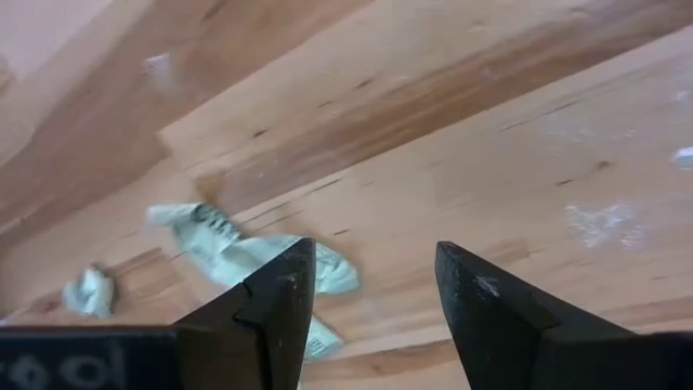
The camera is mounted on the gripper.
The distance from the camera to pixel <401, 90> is 5in.
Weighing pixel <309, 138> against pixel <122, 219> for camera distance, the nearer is pixel <309, 138>.
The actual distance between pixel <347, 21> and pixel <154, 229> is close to 5in.
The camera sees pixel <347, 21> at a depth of 4in.
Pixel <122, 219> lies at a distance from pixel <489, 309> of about 7in.
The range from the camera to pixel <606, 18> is 4in.
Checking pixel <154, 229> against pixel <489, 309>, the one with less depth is pixel <489, 309>.
